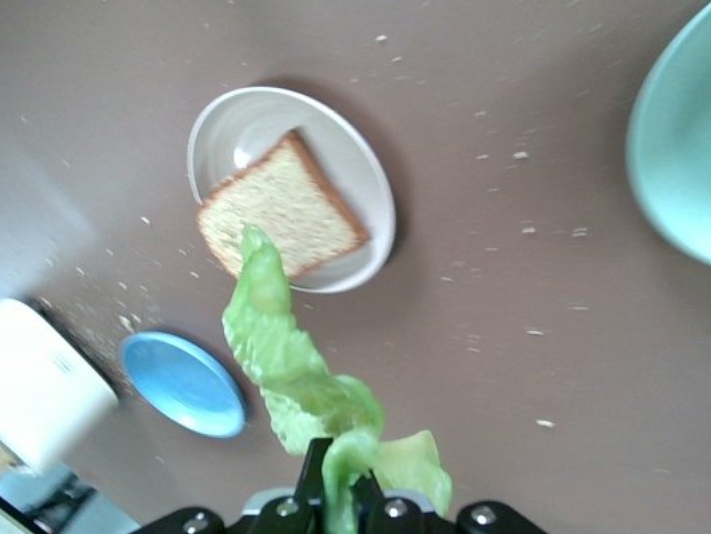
Next, the distance between the surface at (x=95, y=413) and the surface at (x=255, y=429). Report lengths in centimetres. Reply in plain English.

Somewhere around 27.1 cm.

Along the viewing direction, how far away is the surface at (x=292, y=142) (centimetres)? Reply in plain English.

Depth: 42.6 cm.

Has the surface at (x=604, y=184) got more than 20 cm of space between it and the camera? Answer yes or no.

yes

How far is the surface at (x=95, y=413) from me, looking through this camera (centimetres)? Reply in plain English.

I'd say 83.1 cm.

